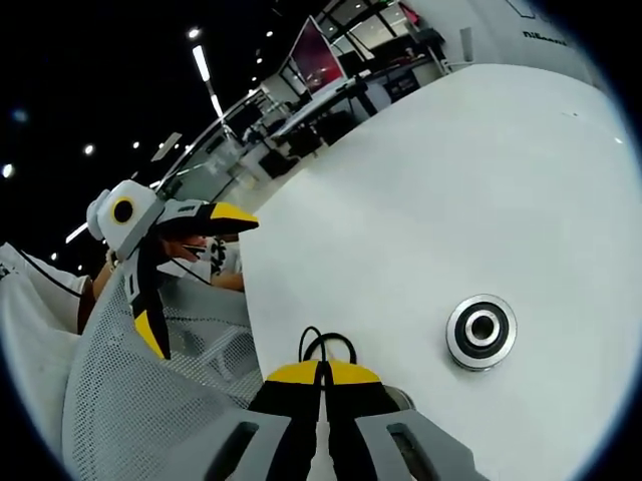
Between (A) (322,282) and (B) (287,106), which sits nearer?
(A) (322,282)

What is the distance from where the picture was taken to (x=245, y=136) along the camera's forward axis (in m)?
2.826

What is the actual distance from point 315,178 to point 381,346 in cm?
32.3

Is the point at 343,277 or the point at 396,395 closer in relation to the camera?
the point at 396,395

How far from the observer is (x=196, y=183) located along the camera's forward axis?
3795mm

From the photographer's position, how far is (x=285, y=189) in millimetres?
436

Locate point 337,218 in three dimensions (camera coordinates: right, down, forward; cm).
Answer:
(1.6, -4.4, 25.1)

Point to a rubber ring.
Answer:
[328, 344]

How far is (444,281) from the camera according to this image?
0.425 feet

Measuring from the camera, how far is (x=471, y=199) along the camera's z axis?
15.0 cm

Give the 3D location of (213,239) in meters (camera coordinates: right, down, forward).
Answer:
(-0.374, -0.053, 0.649)

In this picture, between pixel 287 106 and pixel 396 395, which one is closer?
pixel 396 395

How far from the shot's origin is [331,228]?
0.245 m

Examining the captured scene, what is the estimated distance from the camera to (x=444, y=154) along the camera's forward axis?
206 millimetres

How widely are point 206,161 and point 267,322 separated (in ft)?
15.452

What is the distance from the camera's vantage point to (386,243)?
0.183 m

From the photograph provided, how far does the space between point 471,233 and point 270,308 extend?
0.684 feet
